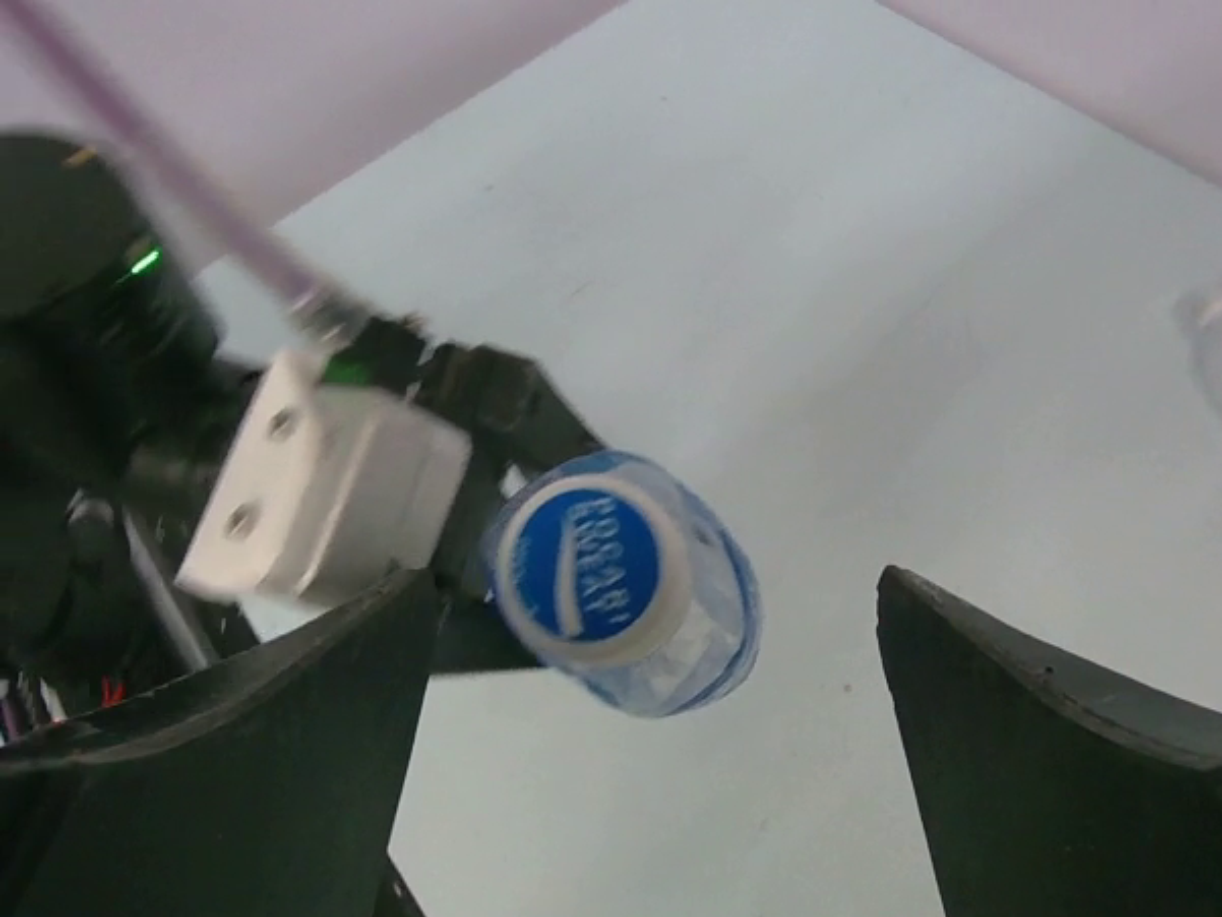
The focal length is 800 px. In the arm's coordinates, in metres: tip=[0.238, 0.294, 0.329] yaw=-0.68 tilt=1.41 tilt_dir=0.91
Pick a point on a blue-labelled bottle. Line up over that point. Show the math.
Blue-labelled bottle: at (625, 584)
Spot straight below the gripper: (653, 582)
Error right in the image ≈ -0.001 m
Error up in the image ≈ -0.011 m
Image right, in the arm's axes = (cos(yaw), sin(yaw)) = (cos(-0.68), sin(-0.68)) = (0.778, -0.629)
Image up, in the arm's axes = (-sin(yaw), cos(yaw)) = (0.629, 0.778)
Move = error right × image right + error up × image up = -0.001 × (0.778, -0.629) + (-0.011) × (0.629, 0.778) = (-0.008, -0.008) m
New position = tip + move = (0.238, 0.294) + (-0.008, -0.008) = (0.230, 0.286) m
Distance to move = √((-0.008)² + (-0.008)²) = 0.011 m
Lined up before moving (within 0.02 m)? 0.011 < 0.02, so yes
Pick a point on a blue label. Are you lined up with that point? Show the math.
Blue label: at (584, 560)
Spot straight below the gripper: (653, 582)
Error right in the image ≈ -0.007 m
Error up in the image ≈ -0.008 m, after correcting for the viewing angle (in raw pixels, the point is above the landing spot)
Image right, in the arm's axes = (cos(yaw), sin(yaw)) = (cos(-0.68), sin(-0.68)) = (0.778, -0.629)
Image up, in the arm's axes = (-sin(yaw), cos(yaw)) = (0.629, 0.778)
Move = error right × image right + error up × image up = -0.007 × (0.778, -0.629) + (-0.008) × (0.629, 0.778) = (-0.010, -0.002) m
New position = tip + move = (0.238, 0.294) + (-0.010, -0.002) = (0.228, 0.292) m
Distance to move = √((-0.010)² + (-0.002)²) = 0.010 m
Lined up (within 0.02 m)? 0.010 < 0.02, so yes
